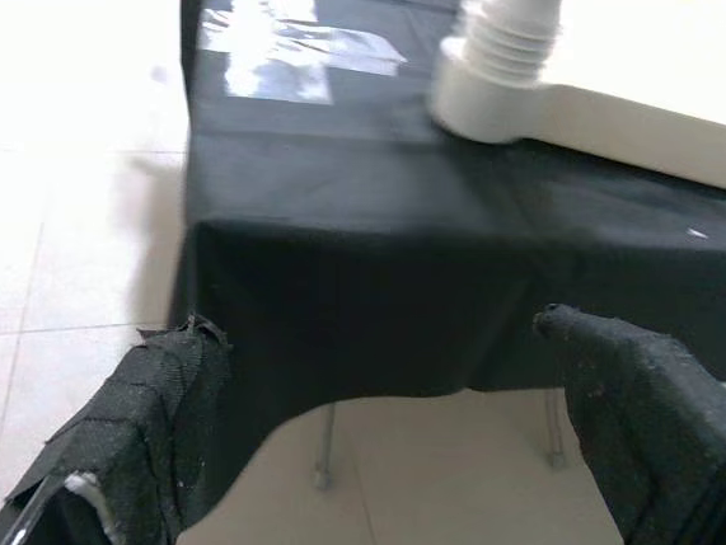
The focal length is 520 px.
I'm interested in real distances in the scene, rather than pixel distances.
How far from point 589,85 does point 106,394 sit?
273mm

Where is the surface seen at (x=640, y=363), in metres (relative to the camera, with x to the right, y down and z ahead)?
(0.041, 0.014, 0.075)

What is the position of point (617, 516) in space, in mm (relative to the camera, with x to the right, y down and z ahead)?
(39, 38, 78)

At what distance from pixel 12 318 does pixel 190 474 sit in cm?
102.2

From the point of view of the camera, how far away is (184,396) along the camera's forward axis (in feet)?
0.26

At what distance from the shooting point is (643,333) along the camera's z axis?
8.2cm

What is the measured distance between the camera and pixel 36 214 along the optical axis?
1069 mm

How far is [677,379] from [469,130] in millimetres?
218

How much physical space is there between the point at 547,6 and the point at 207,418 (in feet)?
0.78

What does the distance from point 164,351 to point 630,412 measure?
72 mm

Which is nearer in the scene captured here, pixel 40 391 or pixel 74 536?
pixel 74 536

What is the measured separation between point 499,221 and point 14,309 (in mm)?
981

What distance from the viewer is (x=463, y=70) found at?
263 mm

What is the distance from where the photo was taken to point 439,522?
2.741 ft

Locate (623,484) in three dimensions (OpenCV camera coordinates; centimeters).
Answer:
(3.9, 3.2, 7.7)

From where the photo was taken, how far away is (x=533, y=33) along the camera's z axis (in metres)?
0.24

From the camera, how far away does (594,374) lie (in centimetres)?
8.6

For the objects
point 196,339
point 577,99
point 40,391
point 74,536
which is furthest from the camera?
point 40,391

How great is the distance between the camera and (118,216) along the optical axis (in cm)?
111.4

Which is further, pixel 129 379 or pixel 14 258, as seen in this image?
pixel 14 258

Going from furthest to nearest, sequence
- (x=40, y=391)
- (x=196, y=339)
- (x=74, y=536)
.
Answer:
(x=40, y=391) > (x=196, y=339) > (x=74, y=536)

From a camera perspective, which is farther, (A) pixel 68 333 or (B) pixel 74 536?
(A) pixel 68 333

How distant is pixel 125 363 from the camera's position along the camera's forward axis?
0.08 meters
